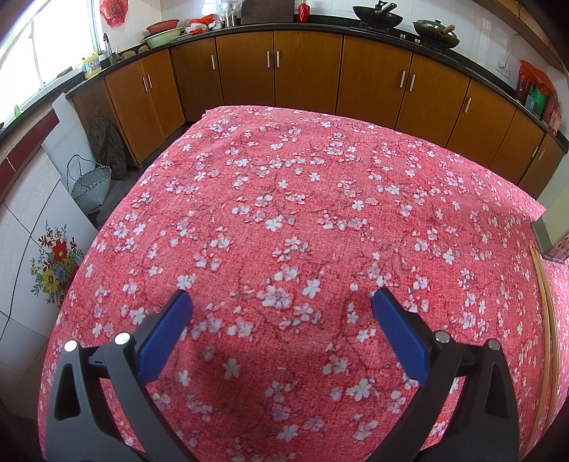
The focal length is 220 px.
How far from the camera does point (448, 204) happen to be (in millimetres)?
156

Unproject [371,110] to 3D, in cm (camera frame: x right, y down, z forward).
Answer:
(52.4, -71.9, 107.5)

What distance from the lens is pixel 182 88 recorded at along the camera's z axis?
1.238 metres

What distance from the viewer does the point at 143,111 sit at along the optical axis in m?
1.035

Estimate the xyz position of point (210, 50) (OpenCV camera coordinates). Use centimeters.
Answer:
(-46.2, -114.5, 96.8)

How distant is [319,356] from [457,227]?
0.497 ft

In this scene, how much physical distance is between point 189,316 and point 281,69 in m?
1.349

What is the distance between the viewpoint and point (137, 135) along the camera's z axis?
3.537ft

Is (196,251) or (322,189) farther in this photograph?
(322,189)

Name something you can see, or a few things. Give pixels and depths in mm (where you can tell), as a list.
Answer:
- chopsticks (546, 320)
- metal utensil holder (553, 242)
- dark counter carrying woks (409, 42)
- red flowered tablecloth (284, 198): 155 mm

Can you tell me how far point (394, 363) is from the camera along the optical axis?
0.090 metres

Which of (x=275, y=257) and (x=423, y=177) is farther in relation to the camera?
(x=423, y=177)

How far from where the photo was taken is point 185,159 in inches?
7.25

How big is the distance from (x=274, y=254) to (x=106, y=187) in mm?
1566

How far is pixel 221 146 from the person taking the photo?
19.6 centimetres

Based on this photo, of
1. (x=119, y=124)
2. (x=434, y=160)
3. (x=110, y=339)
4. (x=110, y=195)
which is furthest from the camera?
(x=110, y=195)

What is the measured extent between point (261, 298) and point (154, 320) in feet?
0.188

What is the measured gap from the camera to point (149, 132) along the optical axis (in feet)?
3.849
